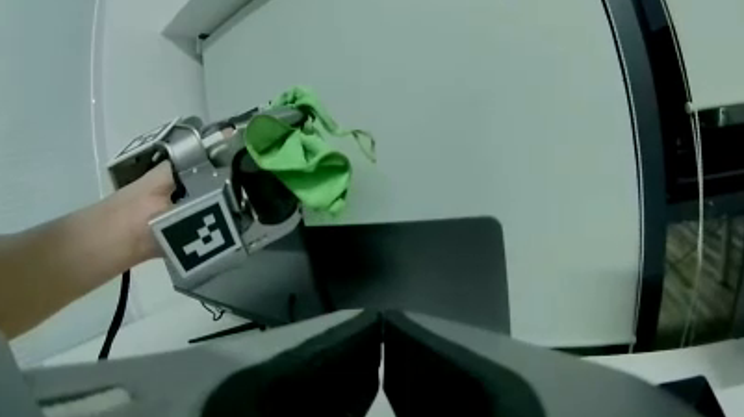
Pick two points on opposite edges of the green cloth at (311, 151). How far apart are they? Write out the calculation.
True size ≈ 10.0 cm
Edge pixels: (262, 115), (350, 180)
Size in the image = √((350 - 262)² + (180 - 115)²) = 109 px
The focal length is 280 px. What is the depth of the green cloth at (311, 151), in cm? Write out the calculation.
Distance from the camera = focal length · true size / size in the image = 280 · 10.0 / 109 = 25.7 cm
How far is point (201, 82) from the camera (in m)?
1.01
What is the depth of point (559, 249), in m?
0.51
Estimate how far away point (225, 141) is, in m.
0.22
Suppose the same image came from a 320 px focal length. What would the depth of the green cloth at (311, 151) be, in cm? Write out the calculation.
Distance from the camera = focal length · true size / size in the image = 320 · 10.0 / 109 = 29.4 cm
